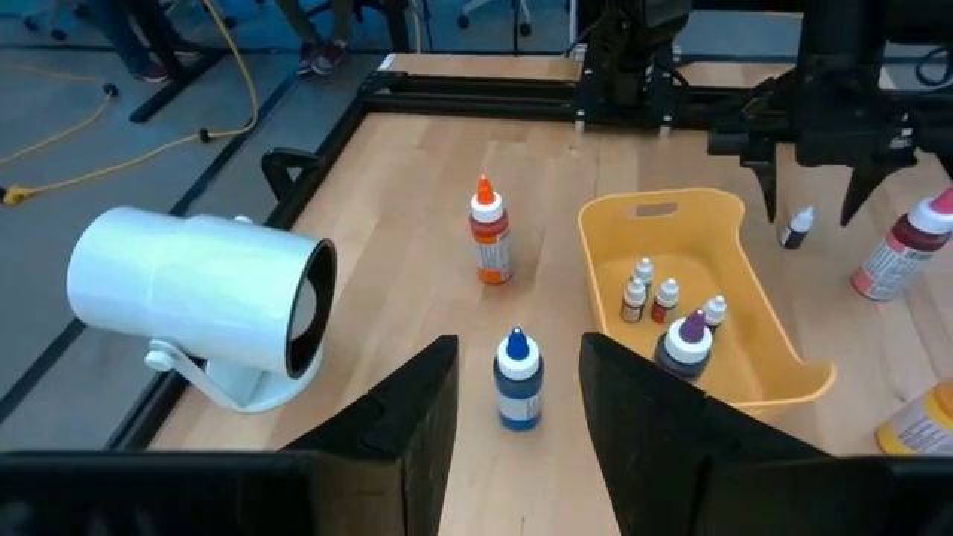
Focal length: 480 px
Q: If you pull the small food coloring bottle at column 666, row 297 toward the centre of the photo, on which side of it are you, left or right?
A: Left
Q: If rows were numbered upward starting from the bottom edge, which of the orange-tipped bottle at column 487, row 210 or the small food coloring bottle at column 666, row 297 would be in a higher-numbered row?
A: The orange-tipped bottle
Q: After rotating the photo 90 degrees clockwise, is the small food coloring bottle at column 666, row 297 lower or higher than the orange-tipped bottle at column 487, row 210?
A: Lower
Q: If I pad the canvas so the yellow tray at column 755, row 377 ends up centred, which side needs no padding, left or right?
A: Left
